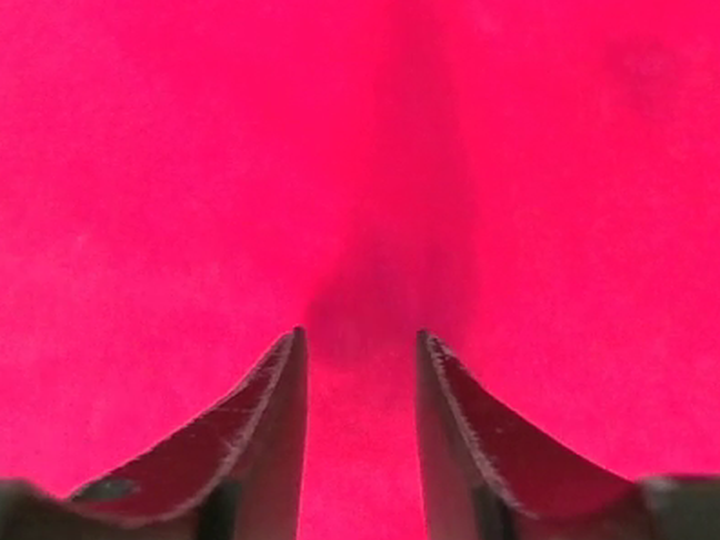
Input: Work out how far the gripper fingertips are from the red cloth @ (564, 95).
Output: about 67 millimetres
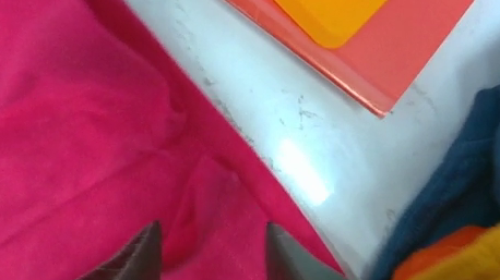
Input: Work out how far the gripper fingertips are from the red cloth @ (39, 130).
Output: about 79 millimetres
